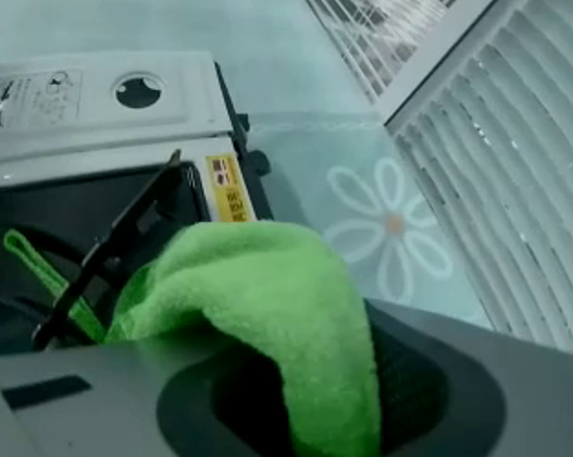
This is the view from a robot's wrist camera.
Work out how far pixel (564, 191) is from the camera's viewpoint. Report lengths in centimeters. Pixel (564, 191) is at a depth of 17.2cm.
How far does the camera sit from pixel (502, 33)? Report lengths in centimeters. The depth of pixel (502, 33) is 17.3cm.
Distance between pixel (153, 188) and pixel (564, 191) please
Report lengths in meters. The actual distance between pixel (153, 188) and pixel (564, 191) is close to 0.304m.
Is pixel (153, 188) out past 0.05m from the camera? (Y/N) Y
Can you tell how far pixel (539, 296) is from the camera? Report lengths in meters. The z-distance from the camera to pixel (539, 296) is 0.216m.
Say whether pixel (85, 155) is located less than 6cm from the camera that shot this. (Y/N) N
